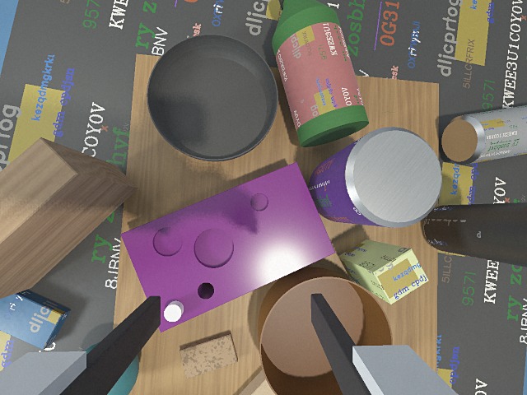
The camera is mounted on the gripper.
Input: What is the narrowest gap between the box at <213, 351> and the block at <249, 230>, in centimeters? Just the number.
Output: 3.3
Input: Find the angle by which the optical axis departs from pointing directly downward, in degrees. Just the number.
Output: 6
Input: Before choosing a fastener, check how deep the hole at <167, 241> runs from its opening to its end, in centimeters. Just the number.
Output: 0.4
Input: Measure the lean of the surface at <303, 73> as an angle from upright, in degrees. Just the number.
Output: 49
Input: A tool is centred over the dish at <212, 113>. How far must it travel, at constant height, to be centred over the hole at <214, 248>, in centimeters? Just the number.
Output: 14.8
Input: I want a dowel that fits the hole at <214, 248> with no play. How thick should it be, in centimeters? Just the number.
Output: 3.7
